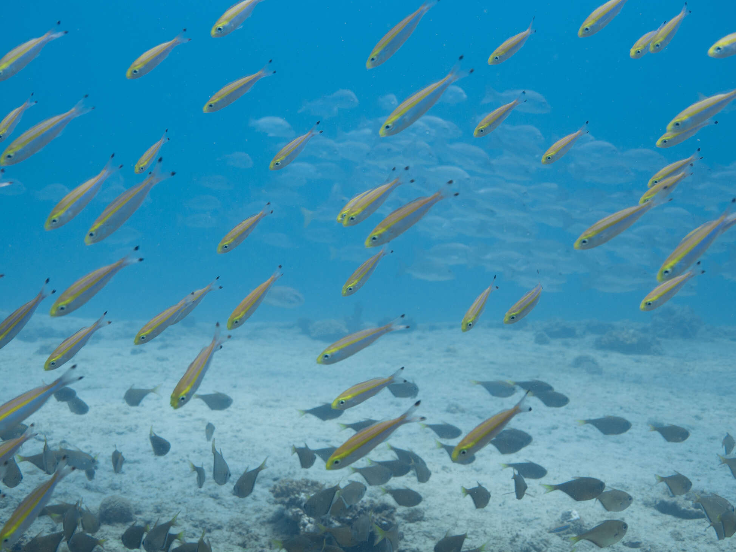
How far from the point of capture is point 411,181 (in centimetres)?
298

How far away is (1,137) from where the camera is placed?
11.8ft

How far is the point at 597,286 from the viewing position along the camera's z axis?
620 inches

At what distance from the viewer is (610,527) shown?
2.97 meters

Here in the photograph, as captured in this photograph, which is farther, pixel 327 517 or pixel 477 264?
pixel 477 264

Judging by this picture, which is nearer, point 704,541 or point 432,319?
point 704,541

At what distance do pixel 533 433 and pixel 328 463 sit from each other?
18.6ft

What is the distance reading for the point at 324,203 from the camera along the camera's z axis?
24209 mm

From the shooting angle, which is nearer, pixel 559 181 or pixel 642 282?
pixel 642 282

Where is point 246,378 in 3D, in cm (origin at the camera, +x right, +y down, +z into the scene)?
(-304, 256, 1054)

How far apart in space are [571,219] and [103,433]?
51.4ft

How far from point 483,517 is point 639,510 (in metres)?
1.80

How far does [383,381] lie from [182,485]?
3.15 metres

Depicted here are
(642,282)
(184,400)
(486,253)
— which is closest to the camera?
(184,400)

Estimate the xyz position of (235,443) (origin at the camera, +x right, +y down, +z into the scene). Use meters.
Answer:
(-1.91, 2.42, 6.08)

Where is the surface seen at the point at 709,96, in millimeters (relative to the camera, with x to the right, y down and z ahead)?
(2860, -1501, 3508)

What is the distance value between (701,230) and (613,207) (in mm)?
15000

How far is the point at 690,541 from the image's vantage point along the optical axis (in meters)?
4.00

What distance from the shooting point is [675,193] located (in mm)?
15916

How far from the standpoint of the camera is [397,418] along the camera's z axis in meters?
2.46

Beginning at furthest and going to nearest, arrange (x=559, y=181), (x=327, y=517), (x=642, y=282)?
(x=559, y=181), (x=642, y=282), (x=327, y=517)

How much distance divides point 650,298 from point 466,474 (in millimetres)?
3308

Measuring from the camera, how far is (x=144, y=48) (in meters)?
61.8
